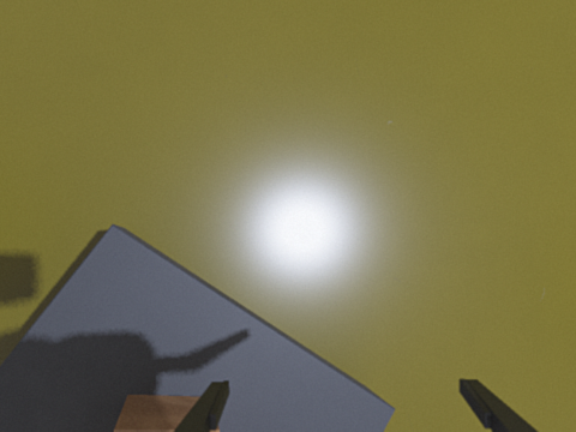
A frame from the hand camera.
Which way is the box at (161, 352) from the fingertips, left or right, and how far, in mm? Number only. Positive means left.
+99
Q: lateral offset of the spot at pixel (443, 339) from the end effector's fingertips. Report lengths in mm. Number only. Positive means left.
-106
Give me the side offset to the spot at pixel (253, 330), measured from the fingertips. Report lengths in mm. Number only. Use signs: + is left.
+46
